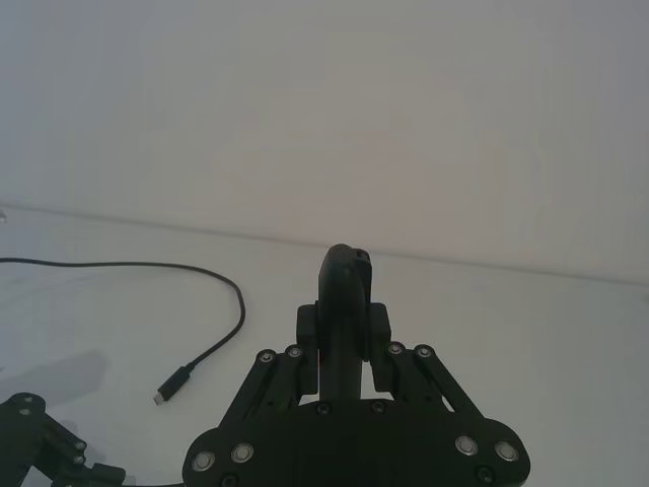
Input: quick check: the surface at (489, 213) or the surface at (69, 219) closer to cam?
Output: The surface at (489, 213).
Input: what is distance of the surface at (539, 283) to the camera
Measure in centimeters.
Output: 45.8 cm.
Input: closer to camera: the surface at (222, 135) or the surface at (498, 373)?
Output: The surface at (498, 373).
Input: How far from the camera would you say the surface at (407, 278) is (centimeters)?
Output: 47.5 cm.
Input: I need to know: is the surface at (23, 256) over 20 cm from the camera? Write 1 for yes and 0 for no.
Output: 1
